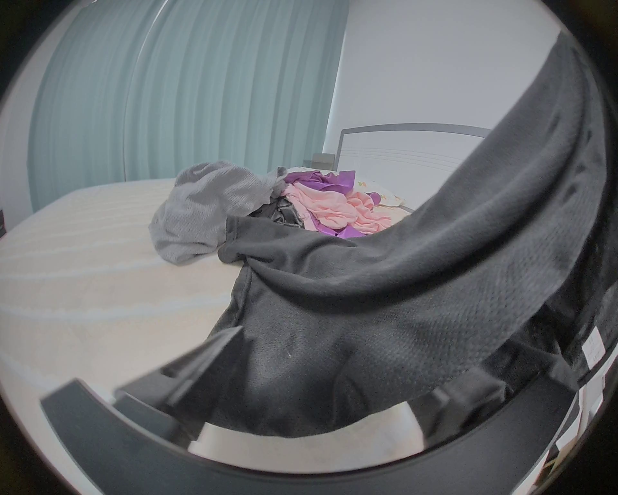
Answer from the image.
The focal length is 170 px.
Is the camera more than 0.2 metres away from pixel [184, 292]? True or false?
False
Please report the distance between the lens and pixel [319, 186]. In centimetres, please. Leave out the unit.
32.2
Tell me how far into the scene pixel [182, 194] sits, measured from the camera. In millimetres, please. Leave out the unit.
165
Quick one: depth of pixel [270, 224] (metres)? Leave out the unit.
0.203
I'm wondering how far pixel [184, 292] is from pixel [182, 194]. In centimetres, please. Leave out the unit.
11.6
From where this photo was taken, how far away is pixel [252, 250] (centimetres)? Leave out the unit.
15.7
